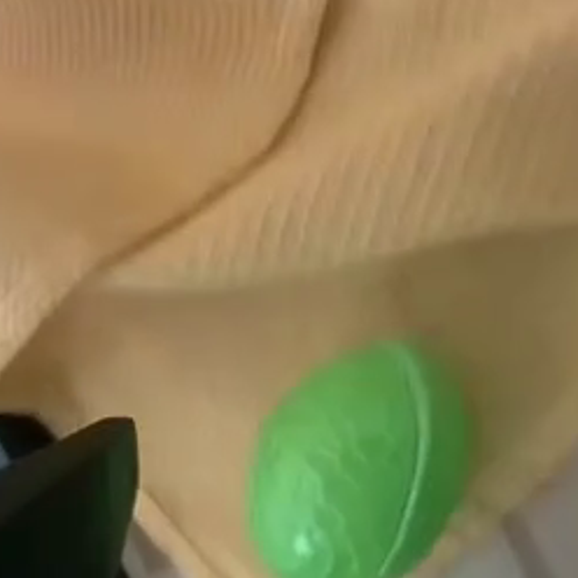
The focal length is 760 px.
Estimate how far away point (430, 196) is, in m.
0.15
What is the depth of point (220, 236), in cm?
16.2
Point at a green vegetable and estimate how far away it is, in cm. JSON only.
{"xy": [367, 432], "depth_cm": 15.7}
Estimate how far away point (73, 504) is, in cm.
8.5
